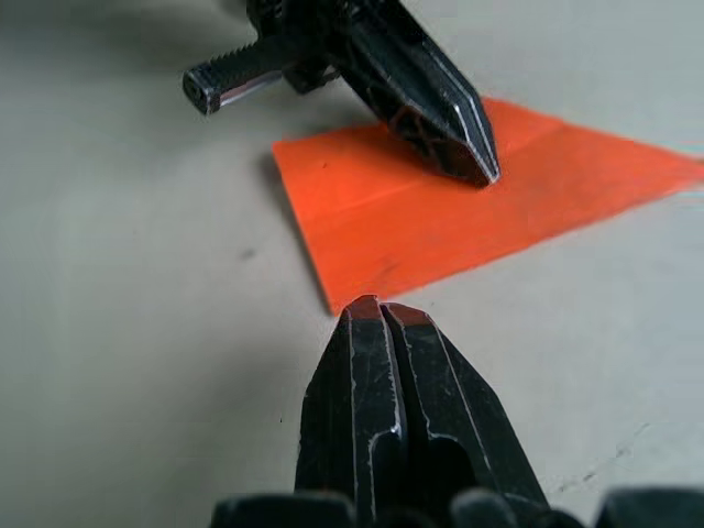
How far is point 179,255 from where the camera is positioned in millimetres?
148

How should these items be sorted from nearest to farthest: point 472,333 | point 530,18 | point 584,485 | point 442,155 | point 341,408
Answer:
point 341,408 < point 584,485 < point 472,333 < point 442,155 < point 530,18

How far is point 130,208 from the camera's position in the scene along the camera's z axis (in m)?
0.159

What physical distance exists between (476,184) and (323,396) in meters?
0.114

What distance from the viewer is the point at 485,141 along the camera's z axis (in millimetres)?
152

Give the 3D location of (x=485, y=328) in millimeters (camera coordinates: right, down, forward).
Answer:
(39, 20, 126)

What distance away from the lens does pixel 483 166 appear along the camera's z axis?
15.2cm

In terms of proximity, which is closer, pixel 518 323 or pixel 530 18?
pixel 518 323

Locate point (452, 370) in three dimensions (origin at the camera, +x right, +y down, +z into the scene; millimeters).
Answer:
(16, 18, 70)

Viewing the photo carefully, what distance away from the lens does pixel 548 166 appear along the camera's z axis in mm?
160

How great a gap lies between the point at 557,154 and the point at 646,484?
0.112 meters

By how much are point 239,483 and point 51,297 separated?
91 mm

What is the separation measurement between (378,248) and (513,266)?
4.4 cm

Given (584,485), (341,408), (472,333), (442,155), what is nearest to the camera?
(341,408)

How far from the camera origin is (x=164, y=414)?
0.118 metres

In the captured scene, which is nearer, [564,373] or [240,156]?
[564,373]

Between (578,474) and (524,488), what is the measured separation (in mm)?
65

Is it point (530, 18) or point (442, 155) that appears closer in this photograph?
point (442, 155)

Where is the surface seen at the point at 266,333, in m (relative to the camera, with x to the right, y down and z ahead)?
(-0.026, 0.022, 0.129)

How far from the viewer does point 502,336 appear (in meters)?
0.125

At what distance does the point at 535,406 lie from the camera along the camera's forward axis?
0.114 meters

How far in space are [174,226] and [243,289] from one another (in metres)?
0.040

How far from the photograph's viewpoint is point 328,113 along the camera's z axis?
18.2 cm
